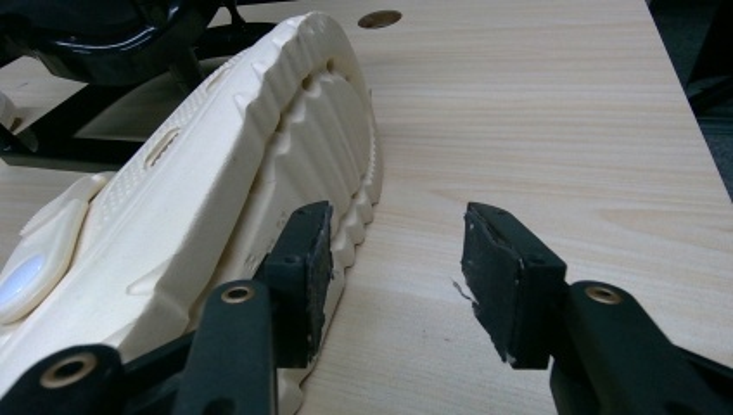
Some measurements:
<question>I need to know: is point (25, 208) over 57 cm from the camera? Write 1 for yes and 0 for no.</question>
<answer>0</answer>
<question>I need to know: is point (692, 168) over 34 cm from the camera? Write 1 for yes and 0 for no.</question>
<answer>0</answer>
<question>I need to know: is point (277, 108) over 10 cm from the camera? Write 1 for yes and 0 for no.</question>
<answer>1</answer>
<question>I need to know: is point (379, 127) over 10 cm from the camera? Write 1 for yes and 0 for no.</question>
<answer>1</answer>
<question>I need to know: is point (147, 178) over 7 cm from the camera? Write 1 for yes and 0 for no.</question>
<answer>1</answer>
<question>I need to know: is point (356, 325) over 8 cm from the camera? Write 1 for yes and 0 for no.</question>
<answer>1</answer>
